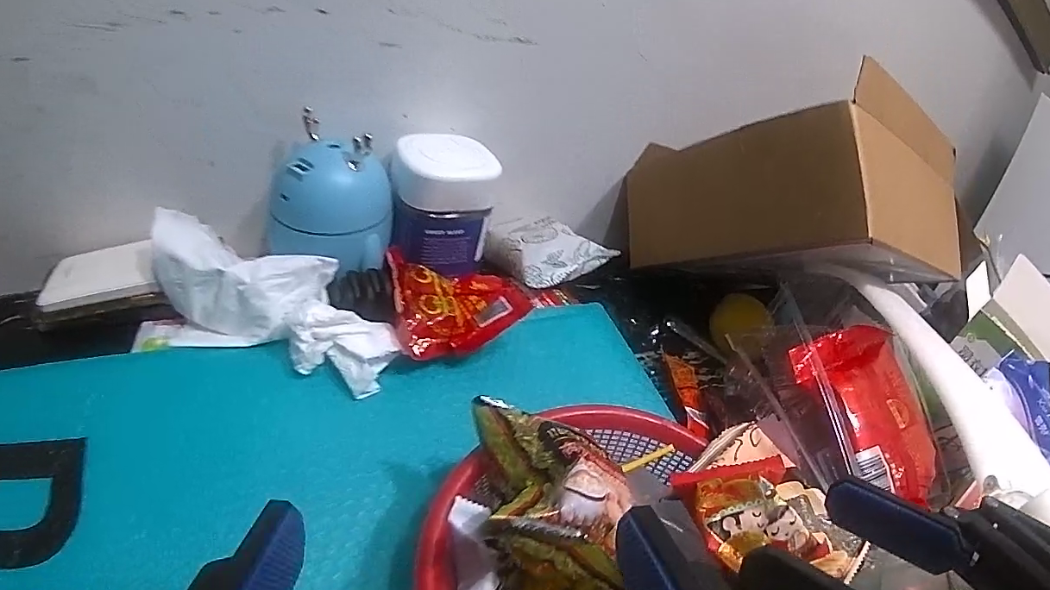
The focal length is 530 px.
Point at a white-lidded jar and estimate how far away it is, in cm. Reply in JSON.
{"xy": [445, 178], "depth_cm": 32.2}
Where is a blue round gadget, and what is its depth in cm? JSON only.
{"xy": [330, 194], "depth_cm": 30.1}
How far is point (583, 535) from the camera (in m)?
0.170
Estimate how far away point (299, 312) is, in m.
0.297
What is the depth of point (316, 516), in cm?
25.4
